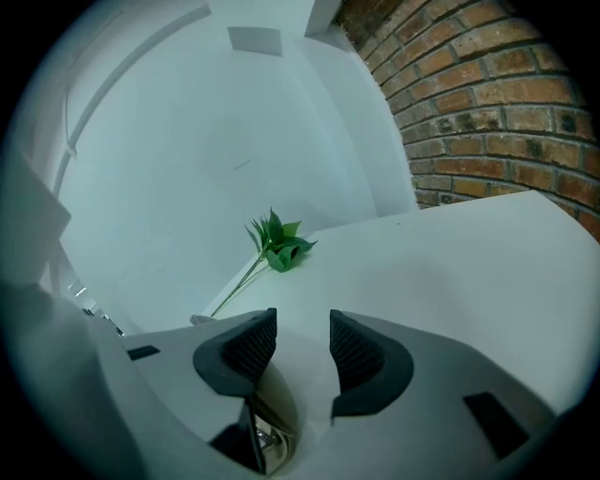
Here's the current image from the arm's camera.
Operator: Give me the range from the camera to pixel (271, 249).
Robot: approximately 32.0 cm
Operator: How far back from the lens is pixel (298, 193)?
Robot: approximately 56.3 cm
Operator: closest to cam between pixel (341, 215) and pixel (304, 285)?
Robot: pixel (304, 285)
